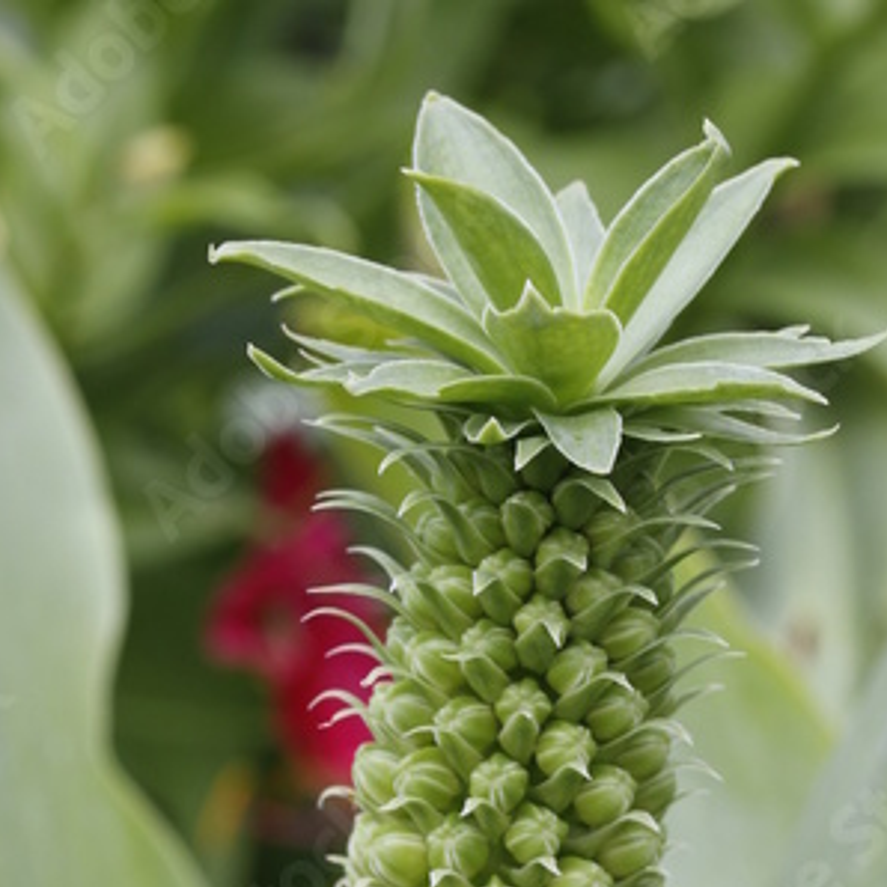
**Question:** Sanity check: how long is the leafy bract crown at (558, 302) really? Give it in centimetres.
**Answer:** 8.0

